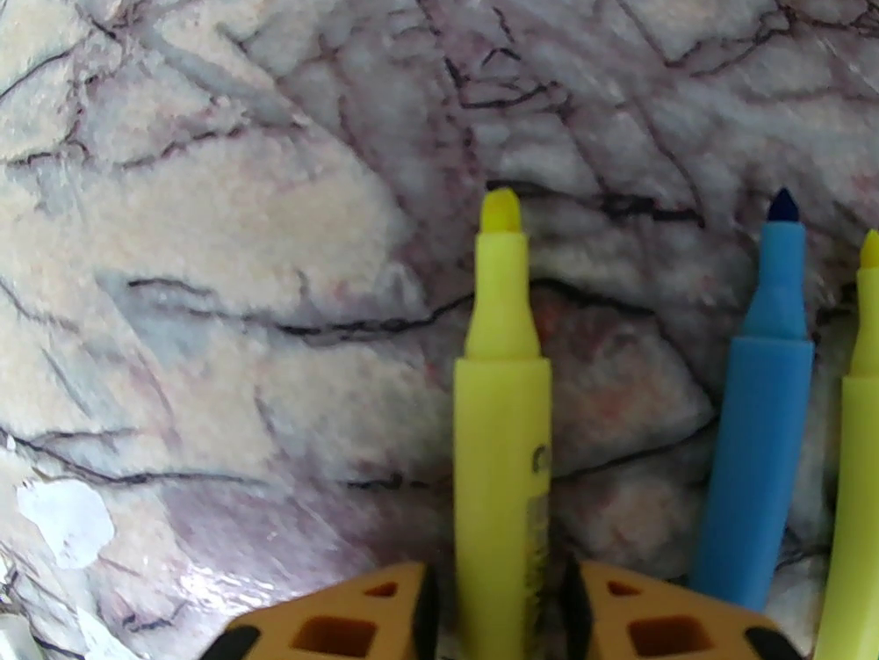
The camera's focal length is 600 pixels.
Is moving up or moving down in the wrist cam view what aims the gripper at the uncapped yellow pen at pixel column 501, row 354?
up
Which side of the fingers is the uncapped yellow pen on, and how far over?
left by 0.003m
From the fingertips, how far forward (along the gripper axis) is the uncapped yellow pen?
0.013m
